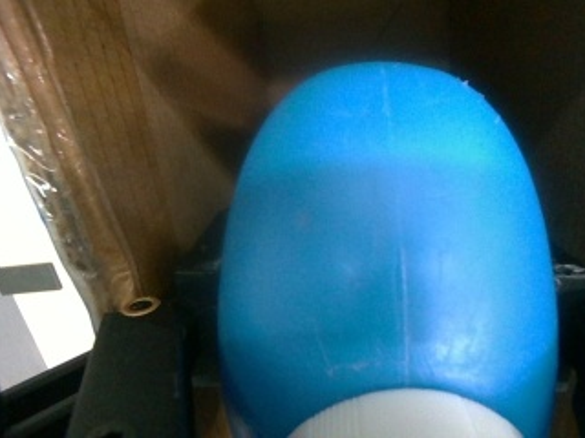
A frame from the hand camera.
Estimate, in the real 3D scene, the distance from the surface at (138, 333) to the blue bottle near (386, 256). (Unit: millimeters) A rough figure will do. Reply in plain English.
About 43 mm, straight-line.
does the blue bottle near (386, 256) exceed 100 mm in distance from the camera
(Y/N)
N.
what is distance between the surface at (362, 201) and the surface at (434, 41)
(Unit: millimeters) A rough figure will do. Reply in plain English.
The distance is about 160 mm.
